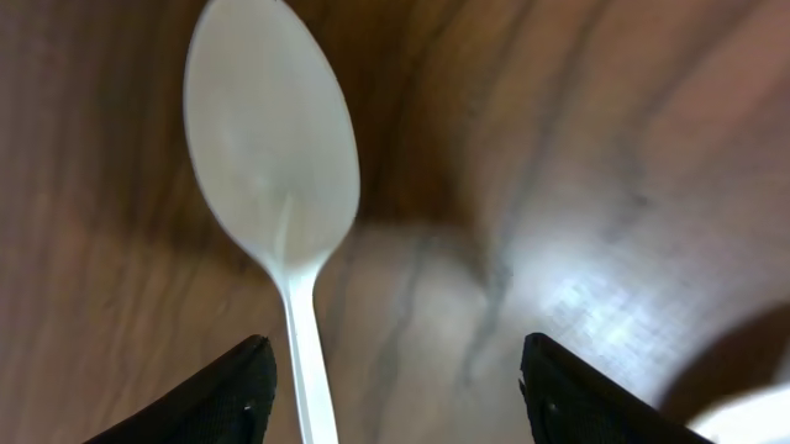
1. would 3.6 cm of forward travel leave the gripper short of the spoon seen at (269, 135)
no
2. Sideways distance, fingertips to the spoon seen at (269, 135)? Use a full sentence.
Laterally, the spoon seen at (269, 135) lies away from the gripper tips by 28 mm to the left.
